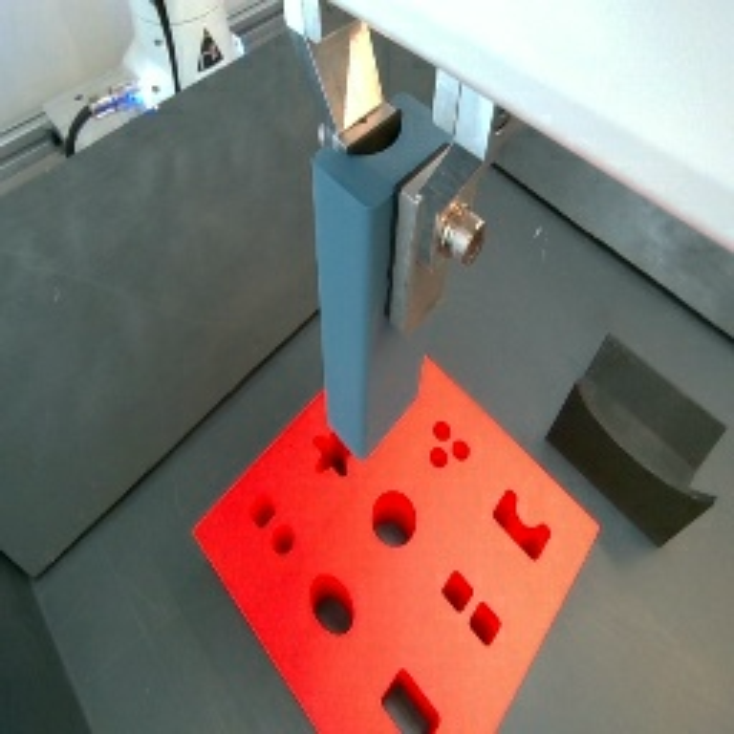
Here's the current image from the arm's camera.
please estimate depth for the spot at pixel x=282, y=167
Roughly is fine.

About 47 cm

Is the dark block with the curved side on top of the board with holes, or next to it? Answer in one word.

next

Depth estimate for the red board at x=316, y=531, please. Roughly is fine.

About 35 cm

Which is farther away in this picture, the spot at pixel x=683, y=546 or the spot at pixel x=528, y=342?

The spot at pixel x=528, y=342

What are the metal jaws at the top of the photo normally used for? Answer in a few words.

gripping and holding objects

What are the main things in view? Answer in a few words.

gripper, blue block, red board with holes, dark curved block

